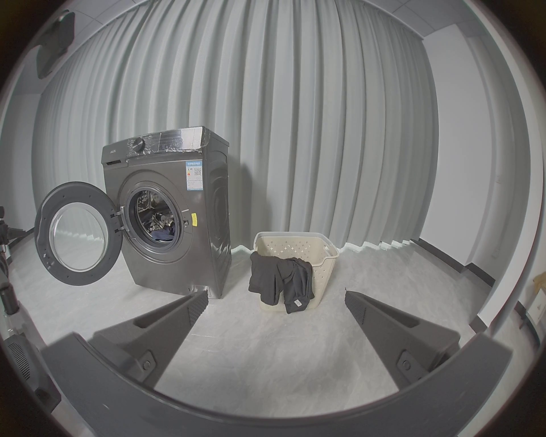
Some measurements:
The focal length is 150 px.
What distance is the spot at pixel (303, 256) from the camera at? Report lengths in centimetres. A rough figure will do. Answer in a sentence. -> The spot at pixel (303, 256) has a depth from the camera of 85 cm.
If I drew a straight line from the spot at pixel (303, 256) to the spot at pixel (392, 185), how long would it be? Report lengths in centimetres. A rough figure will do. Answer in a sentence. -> As the crow flies, the spot at pixel (303, 256) to the spot at pixel (392, 185) is 110 cm.
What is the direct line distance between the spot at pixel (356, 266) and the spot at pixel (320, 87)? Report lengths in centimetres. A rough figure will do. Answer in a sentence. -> A straight line from the spot at pixel (356, 266) to the spot at pixel (320, 87) would be 142 cm long.
